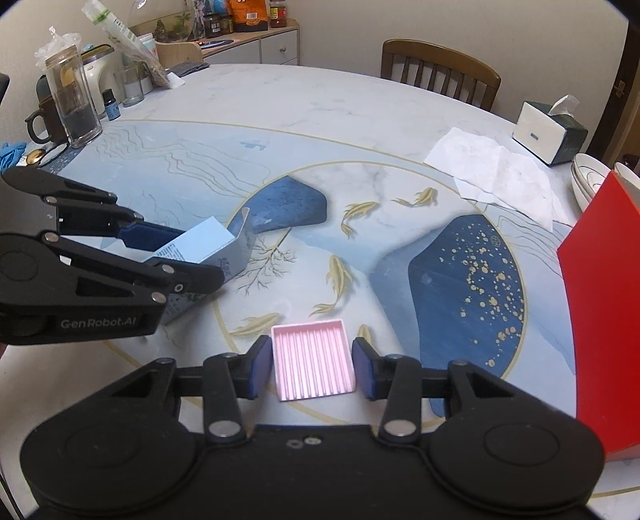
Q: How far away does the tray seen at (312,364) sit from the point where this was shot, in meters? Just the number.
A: 0.152
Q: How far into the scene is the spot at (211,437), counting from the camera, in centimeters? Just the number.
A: 5.2
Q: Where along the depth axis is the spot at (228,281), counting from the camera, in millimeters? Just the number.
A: 200
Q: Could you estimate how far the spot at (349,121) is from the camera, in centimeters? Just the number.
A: 35.1
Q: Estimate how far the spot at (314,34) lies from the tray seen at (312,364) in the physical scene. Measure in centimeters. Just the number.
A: 127.8
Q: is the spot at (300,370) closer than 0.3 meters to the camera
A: Yep
